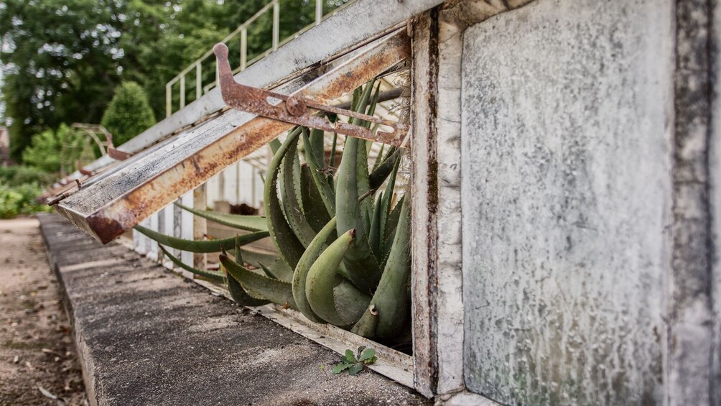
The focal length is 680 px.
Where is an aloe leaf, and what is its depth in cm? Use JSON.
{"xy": [354, 220], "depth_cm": 121.4}
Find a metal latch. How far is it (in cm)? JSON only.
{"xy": [298, 108], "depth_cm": 96.2}
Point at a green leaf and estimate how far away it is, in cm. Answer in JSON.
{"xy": [276, 210], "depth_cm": 136.2}
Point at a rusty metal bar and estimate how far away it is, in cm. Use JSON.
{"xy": [211, 149], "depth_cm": 91.1}
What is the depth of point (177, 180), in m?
0.892
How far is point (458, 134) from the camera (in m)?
1.004
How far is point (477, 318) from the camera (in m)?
0.990
